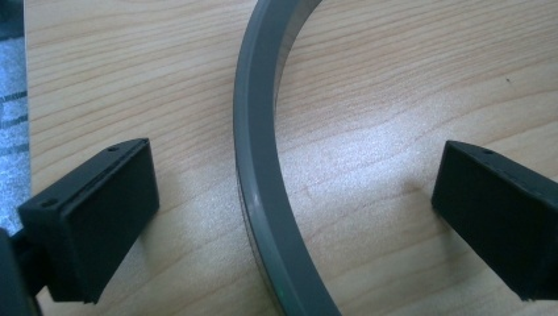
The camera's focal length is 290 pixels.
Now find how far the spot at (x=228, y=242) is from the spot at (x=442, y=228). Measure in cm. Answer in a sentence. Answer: The 3D distance between the spot at (x=442, y=228) and the spot at (x=228, y=242) comes to 7.1 cm.
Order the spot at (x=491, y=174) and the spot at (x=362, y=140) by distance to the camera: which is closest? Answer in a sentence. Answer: Between the spot at (x=491, y=174) and the spot at (x=362, y=140), the lens is nearest to the spot at (x=491, y=174).
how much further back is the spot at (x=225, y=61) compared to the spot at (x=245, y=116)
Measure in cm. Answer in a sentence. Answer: The additional distance from the camera to the spot at (x=225, y=61), beyond the spot at (x=245, y=116), is 3.4 cm.
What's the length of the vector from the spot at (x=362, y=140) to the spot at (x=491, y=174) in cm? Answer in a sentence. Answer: A straight line from the spot at (x=362, y=140) to the spot at (x=491, y=174) would be 4.5 cm long.
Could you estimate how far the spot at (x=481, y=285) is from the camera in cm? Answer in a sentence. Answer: The spot at (x=481, y=285) has a depth from the camera of 8.9 cm.
